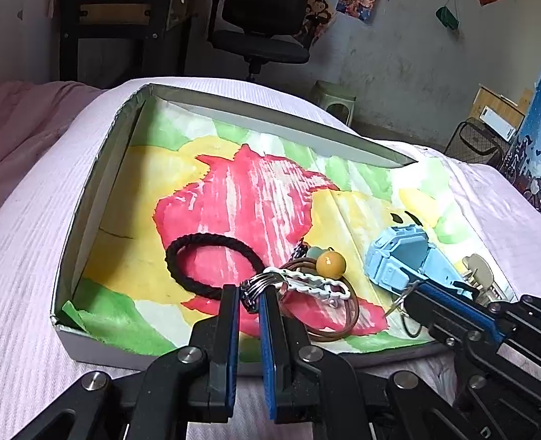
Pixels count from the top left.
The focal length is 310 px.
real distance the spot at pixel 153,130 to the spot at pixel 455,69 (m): 2.7
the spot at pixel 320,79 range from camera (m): 2.0
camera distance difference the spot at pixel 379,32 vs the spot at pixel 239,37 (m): 0.4
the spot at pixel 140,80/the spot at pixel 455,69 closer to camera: spot at pixel 140,80
